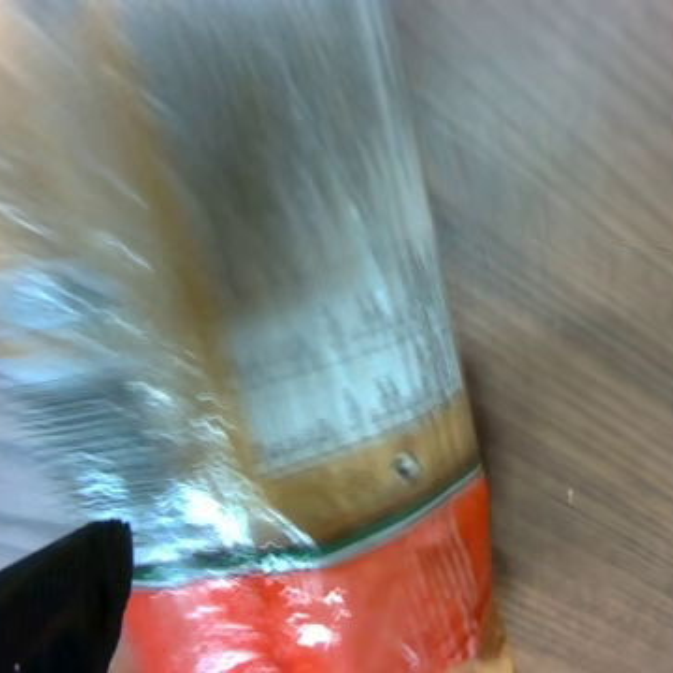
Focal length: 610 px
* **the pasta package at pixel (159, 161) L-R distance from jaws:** 2.1 in left
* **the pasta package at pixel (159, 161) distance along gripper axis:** 2.1 in
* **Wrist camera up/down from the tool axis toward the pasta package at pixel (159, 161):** up
